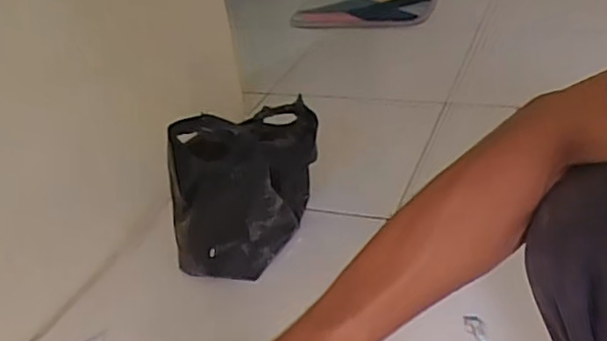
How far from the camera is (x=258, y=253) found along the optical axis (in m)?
0.893

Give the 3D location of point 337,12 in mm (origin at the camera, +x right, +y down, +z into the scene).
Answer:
(86, -401, 1615)

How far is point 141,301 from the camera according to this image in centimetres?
85.1

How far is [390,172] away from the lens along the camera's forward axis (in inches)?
48.79

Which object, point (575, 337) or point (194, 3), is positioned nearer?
point (575, 337)

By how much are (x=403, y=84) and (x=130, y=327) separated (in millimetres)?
1004

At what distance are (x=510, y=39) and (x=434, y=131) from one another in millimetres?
412

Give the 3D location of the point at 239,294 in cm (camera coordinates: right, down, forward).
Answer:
(-8.9, 17.2, 87.9)

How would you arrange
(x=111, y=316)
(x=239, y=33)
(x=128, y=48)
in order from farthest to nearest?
1. (x=239, y=33)
2. (x=128, y=48)
3. (x=111, y=316)

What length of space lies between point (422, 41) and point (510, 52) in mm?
208

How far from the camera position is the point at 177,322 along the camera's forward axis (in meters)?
0.830

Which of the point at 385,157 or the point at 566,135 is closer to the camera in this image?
the point at 566,135

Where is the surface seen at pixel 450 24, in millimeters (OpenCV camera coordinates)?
(348, -345, 1505)

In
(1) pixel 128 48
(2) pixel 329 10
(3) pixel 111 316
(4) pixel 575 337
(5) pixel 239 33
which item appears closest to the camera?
(4) pixel 575 337

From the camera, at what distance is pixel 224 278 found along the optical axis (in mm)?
890

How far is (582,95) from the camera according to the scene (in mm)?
370

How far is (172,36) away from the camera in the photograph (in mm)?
1310

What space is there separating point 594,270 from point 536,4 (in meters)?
1.335

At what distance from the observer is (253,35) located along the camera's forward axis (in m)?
1.480

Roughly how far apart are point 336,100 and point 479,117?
0.273 meters

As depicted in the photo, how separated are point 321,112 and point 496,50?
49.0cm

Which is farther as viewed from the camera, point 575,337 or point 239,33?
point 239,33

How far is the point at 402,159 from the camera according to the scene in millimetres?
1237
